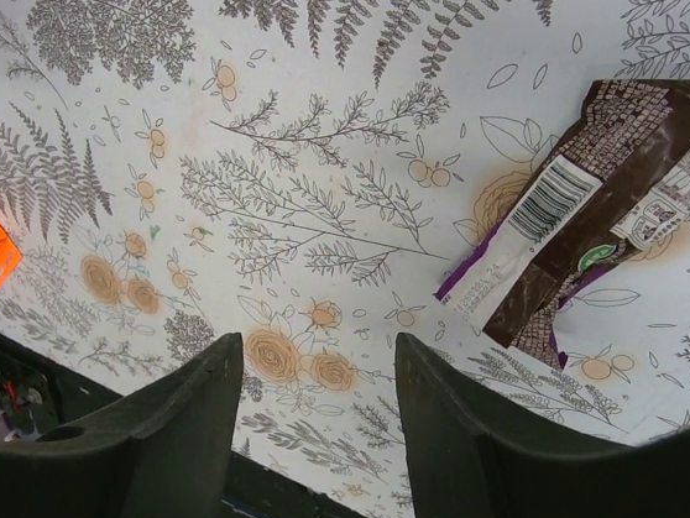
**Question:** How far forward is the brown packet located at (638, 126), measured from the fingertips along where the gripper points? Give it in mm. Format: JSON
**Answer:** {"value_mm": 57}

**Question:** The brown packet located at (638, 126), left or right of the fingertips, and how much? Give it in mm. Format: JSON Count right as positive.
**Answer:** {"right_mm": 103}

